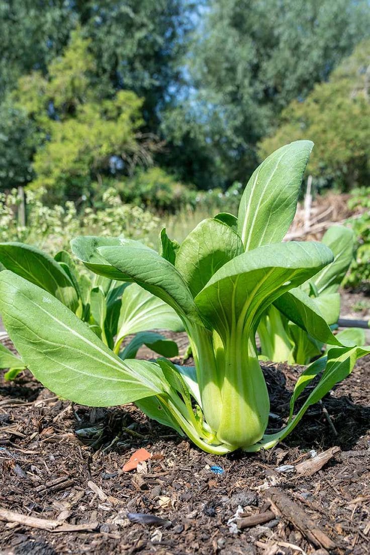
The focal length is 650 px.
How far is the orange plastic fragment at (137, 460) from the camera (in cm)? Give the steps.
Edge pixels: (122, 471), (148, 451)
Physical size ≈ 3.3 cm
Size in pixels = √((148 - 122)² + (471 - 451)²) = 33 px
Distance from the camera = focal length × physical size / size in pixels = 650 × 3.3 / 33 = 65.0 cm
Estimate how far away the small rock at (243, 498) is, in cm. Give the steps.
Edge pixels: (230, 499), (257, 499)
Physical size ≈ 2.4 cm
Size in pixels = 257 - 230 = 27 px
Distance from the camera = focal length × physical size / size in pixels = 650 × 2.4 / 27 = 57.8 cm
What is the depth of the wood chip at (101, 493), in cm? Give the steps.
Edge pixels: (87, 482), (118, 504)
Physical size ≈ 3.5 cm
Size in pixels = √((118 - 87)² + (504 - 482)²) = 38 px
Distance from the camera = focal length × physical size / size in pixels = 650 × 3.5 / 38 = 59.9 cm
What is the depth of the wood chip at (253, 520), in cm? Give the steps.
Edge pixels: (236, 525), (274, 514)
Physical size ≈ 3.4 cm
Size in pixels = √((274 - 236)² + (525 - 514)²) = 40 px
Distance from the camera = focal length × physical size / size in pixels = 650 × 3.4 / 40 = 55.2 cm
